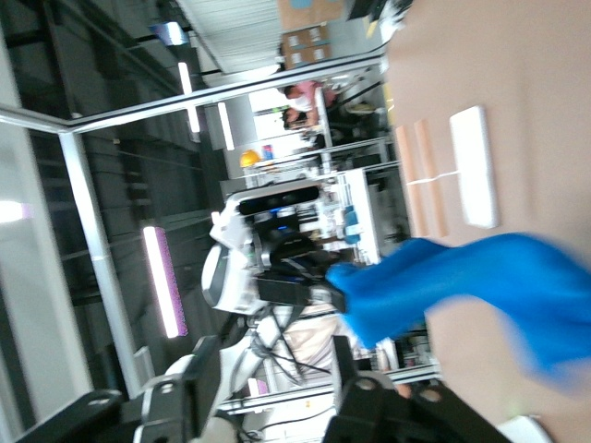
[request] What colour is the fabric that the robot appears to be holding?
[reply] Bright blue.
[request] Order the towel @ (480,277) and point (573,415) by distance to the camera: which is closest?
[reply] towel @ (480,277)
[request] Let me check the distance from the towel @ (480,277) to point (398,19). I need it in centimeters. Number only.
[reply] 91.7
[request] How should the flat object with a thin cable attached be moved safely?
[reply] Lift it by its body rather than pulling on the cable, and keep the cable from snagging.
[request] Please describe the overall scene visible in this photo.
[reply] The photo shows an indoor workspace seen sideways, with a robotic arm and a metal frame near the centre. A length of fabric extends from the robot across a tan surface, where a flat white object also rests. Shelving, cardboard boxes, people and bright strip lights appear in the background.
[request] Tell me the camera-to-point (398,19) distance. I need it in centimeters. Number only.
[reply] 97.8
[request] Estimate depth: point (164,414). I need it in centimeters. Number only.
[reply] 9.9
